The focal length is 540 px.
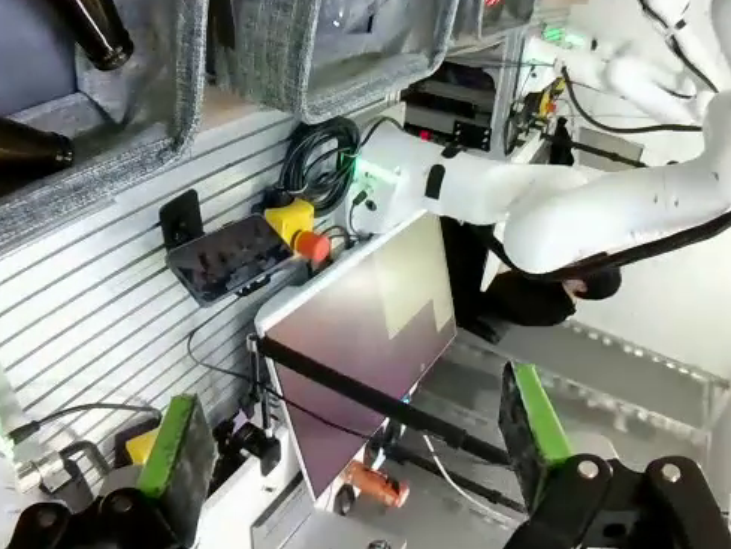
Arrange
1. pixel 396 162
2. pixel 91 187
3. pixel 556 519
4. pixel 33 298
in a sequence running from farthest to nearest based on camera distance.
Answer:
pixel 396 162
pixel 33 298
pixel 91 187
pixel 556 519

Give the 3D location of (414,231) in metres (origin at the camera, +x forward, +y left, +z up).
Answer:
(1.144, -0.105, 0.092)

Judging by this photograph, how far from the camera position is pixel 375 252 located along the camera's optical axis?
3.324ft

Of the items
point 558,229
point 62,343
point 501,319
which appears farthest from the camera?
point 501,319

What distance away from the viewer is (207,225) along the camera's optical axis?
0.656m

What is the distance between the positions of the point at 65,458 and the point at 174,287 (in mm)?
248

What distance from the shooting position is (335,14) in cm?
46.4

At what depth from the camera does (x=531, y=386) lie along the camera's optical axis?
12.7 centimetres

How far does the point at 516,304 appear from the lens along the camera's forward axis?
2417 millimetres

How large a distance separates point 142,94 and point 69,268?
264 millimetres

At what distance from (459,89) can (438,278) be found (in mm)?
1136

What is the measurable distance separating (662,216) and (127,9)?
0.730 meters

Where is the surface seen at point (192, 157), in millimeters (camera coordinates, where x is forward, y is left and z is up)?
(588, 198, 133)

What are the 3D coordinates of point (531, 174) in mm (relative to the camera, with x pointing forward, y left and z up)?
(845, -272, 161)

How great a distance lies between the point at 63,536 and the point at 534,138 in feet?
7.639

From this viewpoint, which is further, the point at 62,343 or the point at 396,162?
the point at 396,162

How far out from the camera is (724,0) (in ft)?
1.682

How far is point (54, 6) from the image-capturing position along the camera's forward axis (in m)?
0.236

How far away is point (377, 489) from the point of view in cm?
119.1

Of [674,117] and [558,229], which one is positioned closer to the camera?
[558,229]

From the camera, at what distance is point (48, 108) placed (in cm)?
26.0

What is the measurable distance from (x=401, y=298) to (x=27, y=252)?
0.771 meters

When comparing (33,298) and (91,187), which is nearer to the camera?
(91,187)
